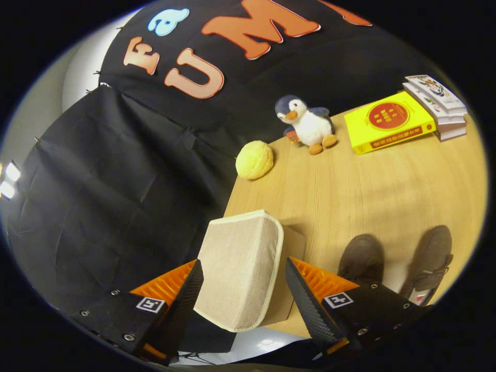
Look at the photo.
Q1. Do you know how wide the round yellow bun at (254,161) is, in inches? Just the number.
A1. 5.6

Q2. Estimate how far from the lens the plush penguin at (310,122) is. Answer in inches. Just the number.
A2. 17.9

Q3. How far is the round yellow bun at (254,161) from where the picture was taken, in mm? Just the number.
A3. 618

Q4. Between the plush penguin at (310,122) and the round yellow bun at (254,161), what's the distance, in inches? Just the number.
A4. 10.3

